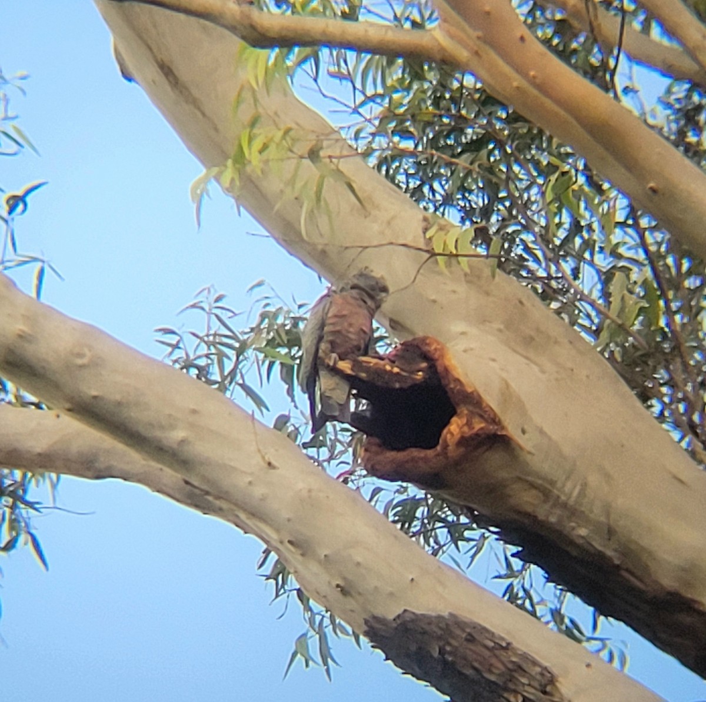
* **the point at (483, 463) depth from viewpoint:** 2.35 m.
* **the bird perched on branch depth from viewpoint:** 2.43 m.
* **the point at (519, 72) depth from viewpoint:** 2.00 m.
